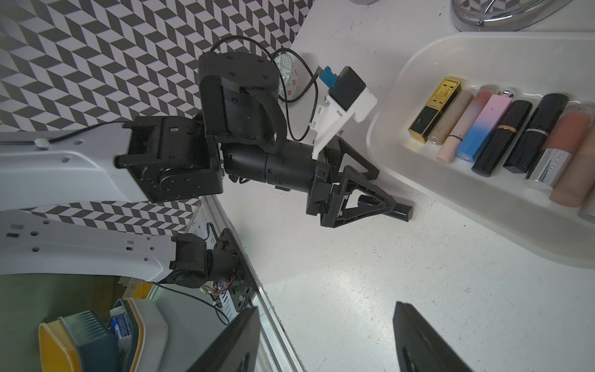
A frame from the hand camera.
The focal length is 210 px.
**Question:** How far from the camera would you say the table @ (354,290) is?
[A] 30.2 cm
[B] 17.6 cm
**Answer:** [A]

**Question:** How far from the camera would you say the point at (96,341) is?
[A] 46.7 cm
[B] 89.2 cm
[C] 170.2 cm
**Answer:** [A]

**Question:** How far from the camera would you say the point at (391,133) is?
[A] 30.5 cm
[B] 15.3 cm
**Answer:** [A]

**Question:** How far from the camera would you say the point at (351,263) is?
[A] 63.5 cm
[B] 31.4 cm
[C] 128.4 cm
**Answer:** [B]

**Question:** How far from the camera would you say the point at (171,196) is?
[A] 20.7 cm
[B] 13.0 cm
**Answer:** [A]

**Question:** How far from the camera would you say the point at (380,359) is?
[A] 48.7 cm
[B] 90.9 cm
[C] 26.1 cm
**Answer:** [C]

